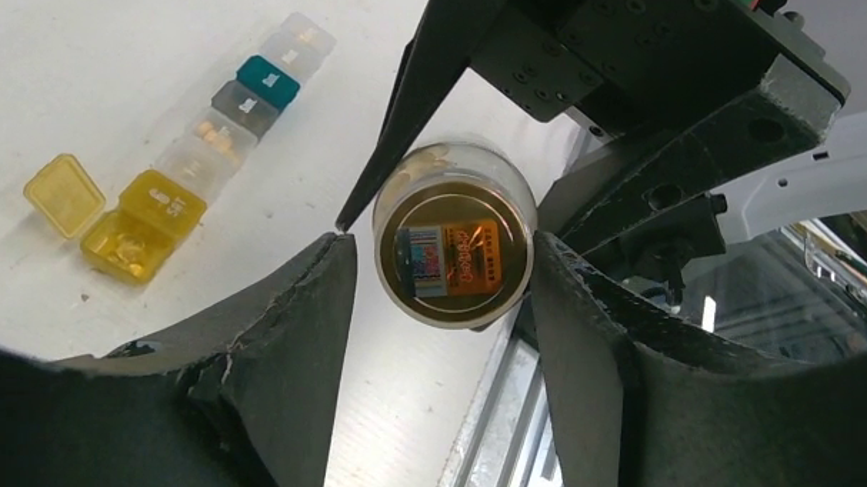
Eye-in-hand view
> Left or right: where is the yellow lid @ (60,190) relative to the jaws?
Left.
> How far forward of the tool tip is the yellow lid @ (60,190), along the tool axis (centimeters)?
~8.6 centimeters.
